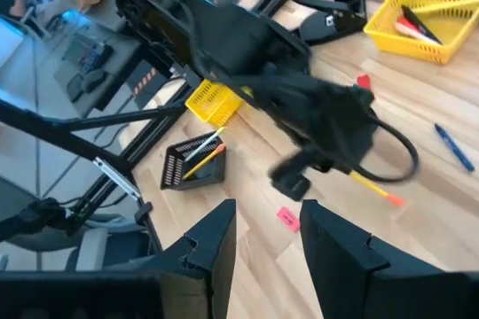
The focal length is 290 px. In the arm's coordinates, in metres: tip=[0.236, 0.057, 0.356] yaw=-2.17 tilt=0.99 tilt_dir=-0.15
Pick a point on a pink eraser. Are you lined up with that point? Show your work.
Pink eraser: pixel (285, 213)
Spot straight below the gripper: (405, 286)
Error right in the image ≈ -0.165 m
Error up in the image ≈ 0.128 m
Image right, in the arm's axes = (cos(yaw), sin(yaw)) = (cos(-2.17), sin(-2.17)) = (-0.564, -0.826)
Image up, in the arm's axes = (-sin(yaw), cos(yaw)) = (0.826, -0.564)
Move = error right × image right + error up × image up = -0.165 × (-0.564, -0.826) + 0.128 × (0.826, -0.564) = (0.199, 0.064) m
New position = tip + move = (0.236, 0.057) + (0.199, 0.064) = (0.435, 0.121) m
Distance to move = √(0.199² + 0.064²) = 0.209 m
Lined up (within 0.02 m)? 0.209 ≥ 0.02, so no
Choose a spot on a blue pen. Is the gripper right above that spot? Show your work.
Blue pen: pixel (468, 165)
Spot straight below the gripper: (405, 286)
Error right in the image ≈ 0.116 m
Error up in the image ≈ 0.149 m
Image right, in the arm's axes = (cos(yaw), sin(yaw)) = (cos(-2.17), sin(-2.17)) = (-0.564, -0.826)
Image up, in the arm's axes = (-sin(yaw), cos(yaw)) = (0.826, -0.564)
Move = error right × image right + error up × image up = 0.116 × (-0.564, -0.826) + 0.149 × (0.826, -0.564) = (0.058, -0.180) m
New position = tip + move = (0.236, 0.057) + (0.058, -0.180) = (0.294, -0.123) m
Distance to move = √(0.058² + (-0.180)²) = 0.189 m
Lined up (within 0.02 m)? 0.189 ≥ 0.02, so no
